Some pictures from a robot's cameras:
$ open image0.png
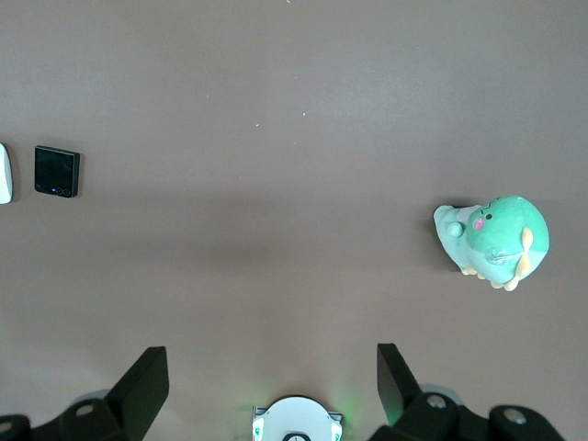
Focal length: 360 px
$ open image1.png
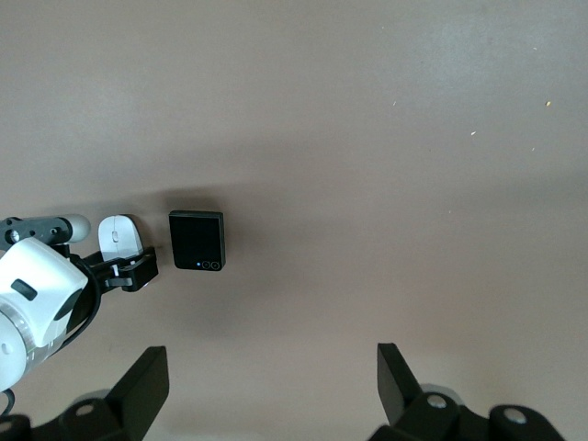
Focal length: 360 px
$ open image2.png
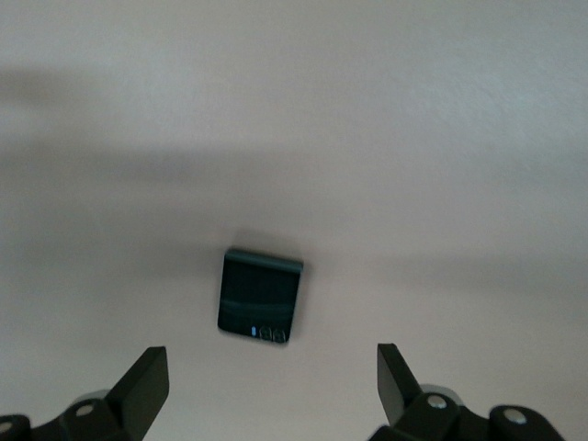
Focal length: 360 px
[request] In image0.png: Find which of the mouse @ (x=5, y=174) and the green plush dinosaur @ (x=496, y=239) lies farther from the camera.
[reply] The mouse
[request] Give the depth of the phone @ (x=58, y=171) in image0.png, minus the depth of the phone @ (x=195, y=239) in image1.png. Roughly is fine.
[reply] 147 mm
